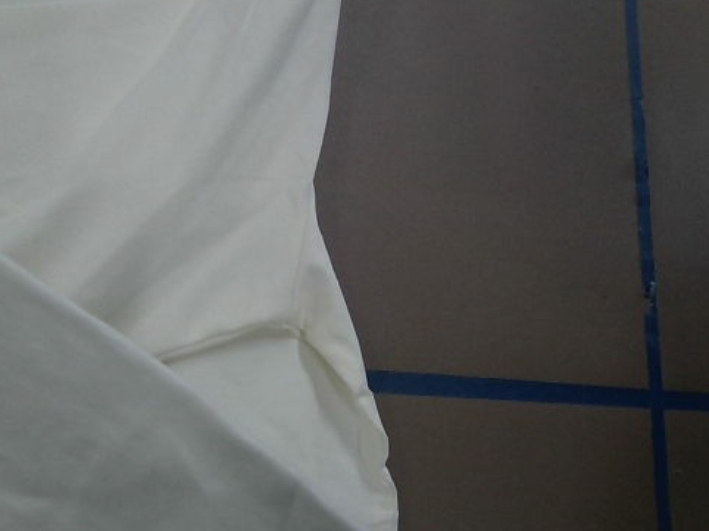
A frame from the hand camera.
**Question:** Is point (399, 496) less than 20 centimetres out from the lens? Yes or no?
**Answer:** No

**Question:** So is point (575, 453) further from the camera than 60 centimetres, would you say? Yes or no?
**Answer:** No

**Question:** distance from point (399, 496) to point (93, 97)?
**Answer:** Around 20.0 centimetres

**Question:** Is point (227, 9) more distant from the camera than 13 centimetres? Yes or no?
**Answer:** Yes

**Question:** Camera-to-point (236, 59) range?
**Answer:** Around 28.9 centimetres

